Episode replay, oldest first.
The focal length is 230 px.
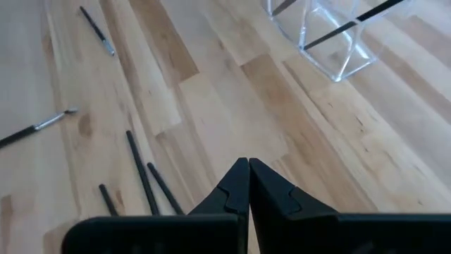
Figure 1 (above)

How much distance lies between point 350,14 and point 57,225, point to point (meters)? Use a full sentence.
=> A string stretched from point 350,14 to point 57,225 would measure 0.404 m.
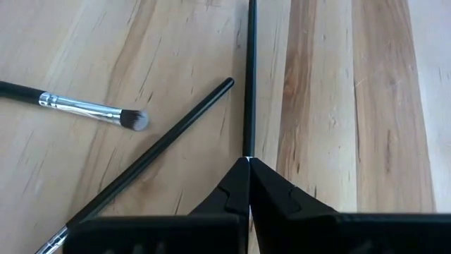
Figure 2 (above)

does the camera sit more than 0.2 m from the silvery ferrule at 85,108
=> Nope
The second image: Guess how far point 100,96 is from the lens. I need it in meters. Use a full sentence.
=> The estimated depth of point 100,96 from the camera is 0.123 m.
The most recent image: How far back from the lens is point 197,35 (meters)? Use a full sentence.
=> Seen from the camera, point 197,35 lies at a depth of 0.141 m.
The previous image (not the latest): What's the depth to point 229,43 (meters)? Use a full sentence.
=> In camera coordinates, point 229,43 has a depth of 0.289 m.
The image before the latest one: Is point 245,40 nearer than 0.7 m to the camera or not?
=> Yep
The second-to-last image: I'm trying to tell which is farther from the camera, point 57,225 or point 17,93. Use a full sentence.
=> Out of point 57,225 and point 17,93, the one further from the camera is point 17,93.
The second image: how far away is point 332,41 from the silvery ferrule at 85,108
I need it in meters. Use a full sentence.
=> The segment joining the silvery ferrule at 85,108 and point 332,41 has a length of 0.153 m.
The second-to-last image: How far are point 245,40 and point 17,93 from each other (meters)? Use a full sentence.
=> The distance separating point 245,40 and point 17,93 is roughly 0.322 m.
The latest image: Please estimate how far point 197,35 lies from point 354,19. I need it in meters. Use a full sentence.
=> The distance from point 197,35 to point 354,19 is 0.109 m.
